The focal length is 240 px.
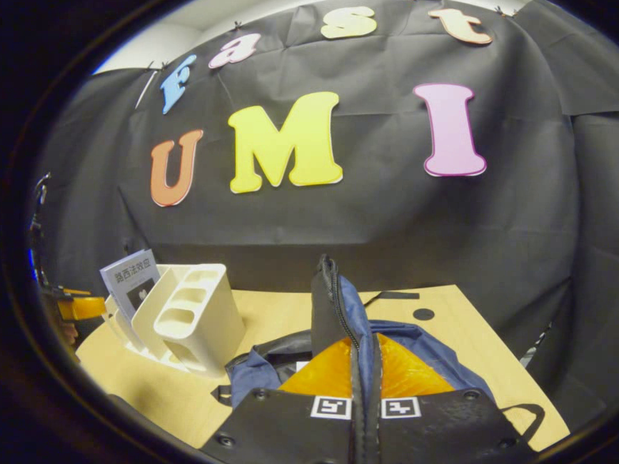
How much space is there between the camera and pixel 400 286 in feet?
2.143

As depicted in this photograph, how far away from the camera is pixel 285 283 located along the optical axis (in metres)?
0.737

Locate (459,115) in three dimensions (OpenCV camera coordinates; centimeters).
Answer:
(35.2, -35.5, 44.0)

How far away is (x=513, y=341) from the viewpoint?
0.507m

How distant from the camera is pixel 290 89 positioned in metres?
0.604

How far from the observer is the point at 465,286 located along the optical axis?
57.7 centimetres

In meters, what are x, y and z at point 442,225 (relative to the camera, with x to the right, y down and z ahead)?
(0.344, -0.025, 0.544)

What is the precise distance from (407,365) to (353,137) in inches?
23.62

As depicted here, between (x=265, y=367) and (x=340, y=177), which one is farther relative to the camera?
(x=340, y=177)

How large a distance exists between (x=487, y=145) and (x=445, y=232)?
0.297m

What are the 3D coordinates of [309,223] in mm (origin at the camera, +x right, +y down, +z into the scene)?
(0, -29, 655)

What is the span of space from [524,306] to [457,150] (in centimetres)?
59.9

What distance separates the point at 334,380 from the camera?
0.273 feet

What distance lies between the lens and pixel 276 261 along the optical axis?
0.719 m

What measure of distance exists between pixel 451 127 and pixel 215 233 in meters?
0.795

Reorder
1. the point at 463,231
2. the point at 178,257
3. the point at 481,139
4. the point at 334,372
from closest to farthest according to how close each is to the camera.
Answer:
the point at 334,372 < the point at 481,139 < the point at 463,231 < the point at 178,257

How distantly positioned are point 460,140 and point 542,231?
0.386 metres

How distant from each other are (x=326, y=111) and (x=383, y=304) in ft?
2.086

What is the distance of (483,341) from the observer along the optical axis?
34.7cm

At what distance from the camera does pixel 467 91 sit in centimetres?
41.7

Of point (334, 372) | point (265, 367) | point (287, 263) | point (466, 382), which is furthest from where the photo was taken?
point (287, 263)

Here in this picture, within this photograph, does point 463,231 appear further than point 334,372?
Yes

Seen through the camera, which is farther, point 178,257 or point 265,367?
point 178,257
